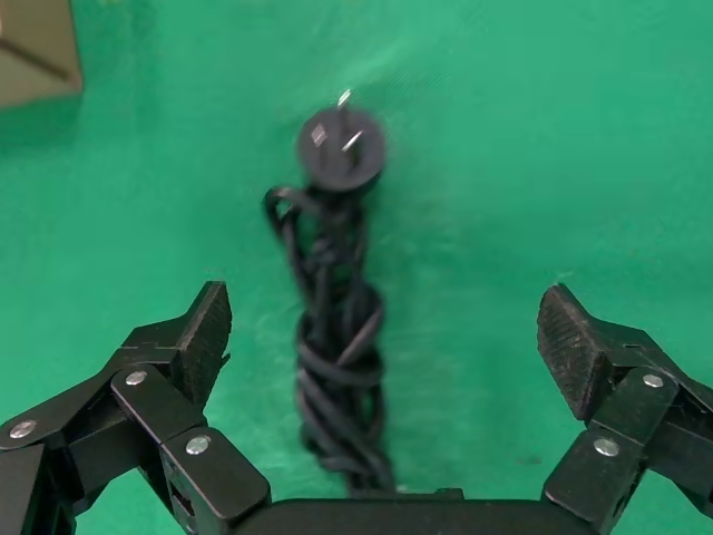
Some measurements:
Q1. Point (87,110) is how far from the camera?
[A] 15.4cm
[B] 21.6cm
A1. [B]

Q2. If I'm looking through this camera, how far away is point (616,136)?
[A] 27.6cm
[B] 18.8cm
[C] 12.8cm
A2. [B]

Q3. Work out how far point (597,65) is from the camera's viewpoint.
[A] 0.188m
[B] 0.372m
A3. [A]

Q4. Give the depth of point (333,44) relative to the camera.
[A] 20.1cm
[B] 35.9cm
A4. [A]

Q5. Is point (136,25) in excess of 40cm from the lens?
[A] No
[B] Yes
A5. [A]

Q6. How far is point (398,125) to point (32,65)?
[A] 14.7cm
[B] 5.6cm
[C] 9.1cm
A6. [A]

